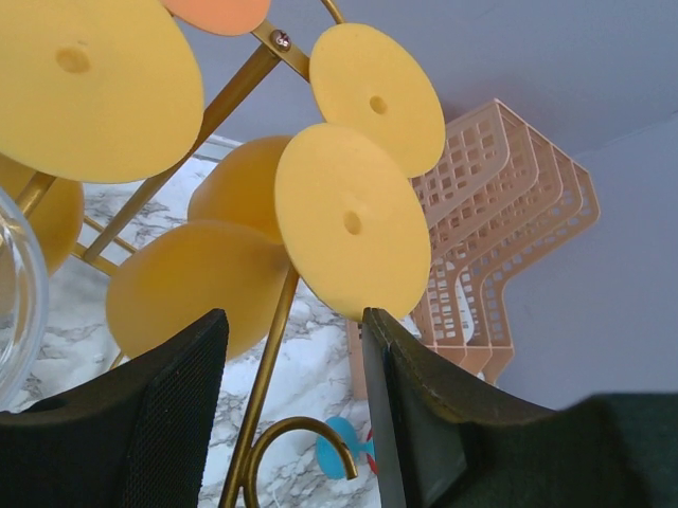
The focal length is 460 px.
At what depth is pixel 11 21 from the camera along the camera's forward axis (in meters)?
0.107

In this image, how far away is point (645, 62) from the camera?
0.596m

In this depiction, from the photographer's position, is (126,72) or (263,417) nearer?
(126,72)

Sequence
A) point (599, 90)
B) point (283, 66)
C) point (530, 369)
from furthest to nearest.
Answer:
point (530, 369) → point (599, 90) → point (283, 66)

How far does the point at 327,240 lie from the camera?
0.156m

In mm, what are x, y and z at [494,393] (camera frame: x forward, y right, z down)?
(80, 27, 24)

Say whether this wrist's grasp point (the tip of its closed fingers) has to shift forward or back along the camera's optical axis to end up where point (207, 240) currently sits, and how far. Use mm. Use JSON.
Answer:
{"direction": "forward", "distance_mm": 22}

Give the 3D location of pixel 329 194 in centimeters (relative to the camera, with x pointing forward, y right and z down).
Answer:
(16.3, -0.3, -2.1)

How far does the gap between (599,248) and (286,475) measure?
2.230 feet

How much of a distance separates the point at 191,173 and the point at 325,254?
16.98 inches

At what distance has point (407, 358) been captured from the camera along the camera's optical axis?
0.319ft

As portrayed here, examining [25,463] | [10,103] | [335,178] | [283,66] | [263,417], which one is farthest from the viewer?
[263,417]

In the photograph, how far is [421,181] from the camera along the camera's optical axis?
23.49 inches

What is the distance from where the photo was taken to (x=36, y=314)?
0.092m

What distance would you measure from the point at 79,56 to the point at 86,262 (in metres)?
0.347

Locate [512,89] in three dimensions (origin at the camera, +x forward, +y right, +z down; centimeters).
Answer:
(59.6, 22.0, -21.0)

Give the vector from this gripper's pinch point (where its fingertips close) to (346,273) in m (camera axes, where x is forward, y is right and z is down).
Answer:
(0.009, 0.017, -0.014)

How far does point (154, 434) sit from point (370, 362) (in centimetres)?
6.2

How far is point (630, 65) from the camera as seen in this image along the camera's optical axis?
0.593 meters

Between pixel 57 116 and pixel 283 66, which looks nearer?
pixel 57 116

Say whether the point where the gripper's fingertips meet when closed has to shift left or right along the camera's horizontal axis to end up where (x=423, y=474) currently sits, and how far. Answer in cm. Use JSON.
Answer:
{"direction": "right", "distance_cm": 2.8}

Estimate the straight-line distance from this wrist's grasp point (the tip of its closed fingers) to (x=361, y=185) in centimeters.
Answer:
5.9

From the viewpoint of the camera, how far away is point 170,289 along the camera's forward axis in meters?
0.165

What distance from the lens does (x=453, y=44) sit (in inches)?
19.11

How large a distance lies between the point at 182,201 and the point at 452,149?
0.331m

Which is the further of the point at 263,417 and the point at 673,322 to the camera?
the point at 673,322

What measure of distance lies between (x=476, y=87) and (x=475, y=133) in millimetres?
67
